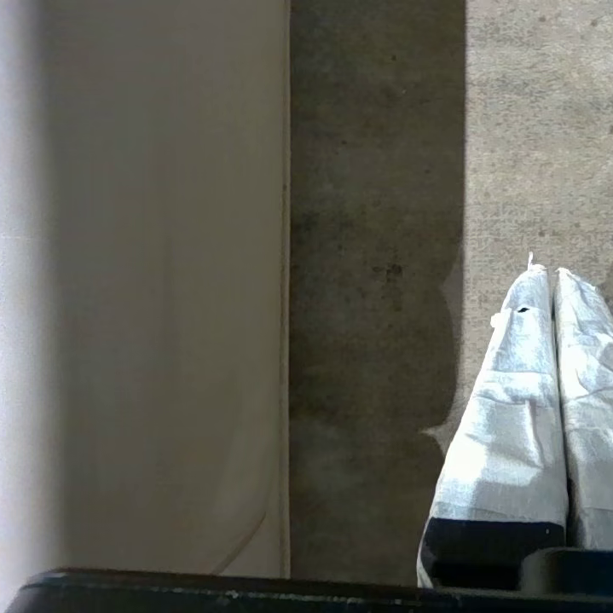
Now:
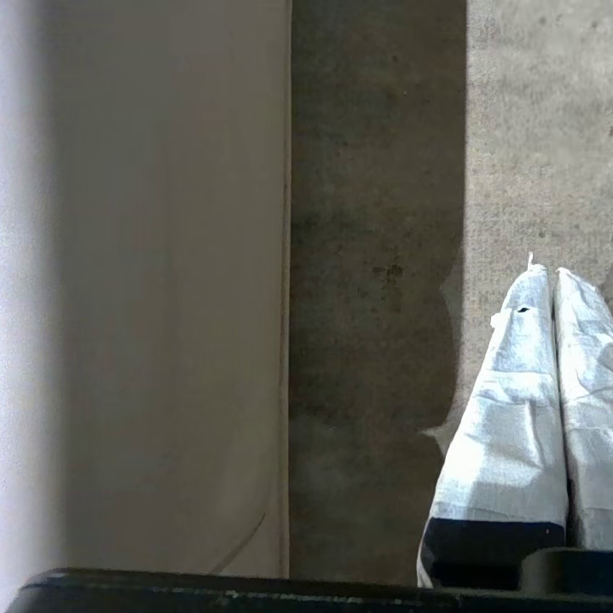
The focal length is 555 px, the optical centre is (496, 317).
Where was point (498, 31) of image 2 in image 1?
[497, 30]
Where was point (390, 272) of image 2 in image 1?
[390, 271]
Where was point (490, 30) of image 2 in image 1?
[490, 28]
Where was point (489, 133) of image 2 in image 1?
[489, 132]
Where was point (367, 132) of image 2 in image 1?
[367, 131]
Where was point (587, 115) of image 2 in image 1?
[587, 113]
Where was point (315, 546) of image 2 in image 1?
[316, 546]
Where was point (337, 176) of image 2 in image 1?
[336, 175]
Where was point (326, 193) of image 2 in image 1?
[326, 192]
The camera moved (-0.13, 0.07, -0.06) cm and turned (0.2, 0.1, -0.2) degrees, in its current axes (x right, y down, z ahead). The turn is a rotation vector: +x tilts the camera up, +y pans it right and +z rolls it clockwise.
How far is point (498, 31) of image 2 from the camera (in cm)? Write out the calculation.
In image 1: (497, 30)
Lens distortion: small
Corrected for the turn = (497, 30) rotated by (-0.2, -0.1, 0.2) degrees = (497, 32)
Shift in x = 497 − 498 = -1 px, too small to triangulate
Estimated depth ≈ 57.5 cm
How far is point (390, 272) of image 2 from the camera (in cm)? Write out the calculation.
In image 1: (390, 271)
Lens distortion: small
Corrected for the turn = (390, 271) rotated by (-0.2, -0.1, 0.2) degrees = (389, 273)
Shift in x = 389 − 390 = -1 px, too small to triangulate
Estimated depth ≈ 58.2 cm
